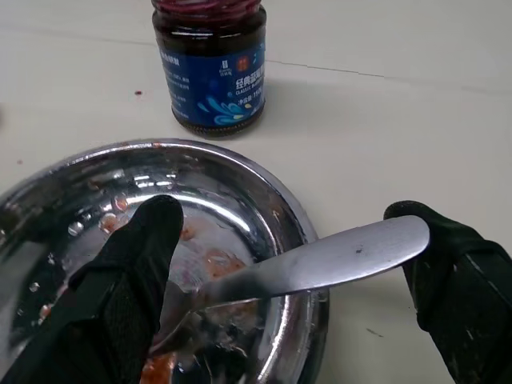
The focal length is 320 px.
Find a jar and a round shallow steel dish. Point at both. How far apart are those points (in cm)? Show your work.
Jar: pixel (210, 40), depth ≈ 14.7 cm
Round shallow steel dish: pixel (59, 216), depth ≈ 14.4 cm
Gap across the image ≈ 10.8 cm
Depth gap = 14.7 − 14.4 = 0.3 cm
Total distance = √(gap across the image² + depth gap²) = √(10.8² + 0.3²) = 10.8 cm
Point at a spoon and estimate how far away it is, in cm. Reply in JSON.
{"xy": [362, 252], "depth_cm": 7.7}
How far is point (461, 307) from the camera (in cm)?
6.7
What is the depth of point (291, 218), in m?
0.129
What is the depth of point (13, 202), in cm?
13.4
